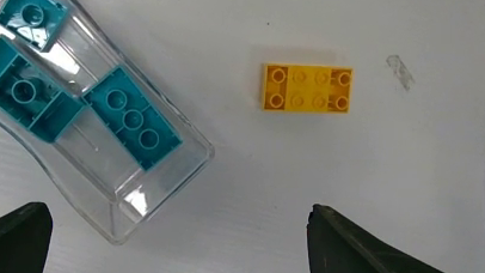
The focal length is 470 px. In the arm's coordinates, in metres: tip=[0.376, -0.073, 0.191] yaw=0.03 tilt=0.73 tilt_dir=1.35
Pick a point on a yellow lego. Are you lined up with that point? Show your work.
Yellow lego: pixel (292, 88)
Where the gripper would land if lowered vertically: (127, 146)
Error right in the picture ≈ 0.110 m
Error up in the picture ≈ 0.037 m
Picture right, in the arm's axes = (cos(yaw), sin(yaw)) = (cos(0.03), sin(0.03)) = (1.000, 0.030)
Picture up, in the arm's axes = (-sin(yaw), cos(yaw)) = (-0.030, 1.000)
Move = error right × picture right + error up × picture up = 0.110 × (1.000, 0.030) + 0.037 × (-0.030, 1.000) = (0.109, 0.040) m
Target = tip + move = (0.376, -0.073) + (0.109, 0.040) = (0.485, -0.033) m
Distance to move = √(0.109² + 0.040²) = 0.116 m
Lined up (within 0.02 m)? 0.116 ≥ 0.02, so no
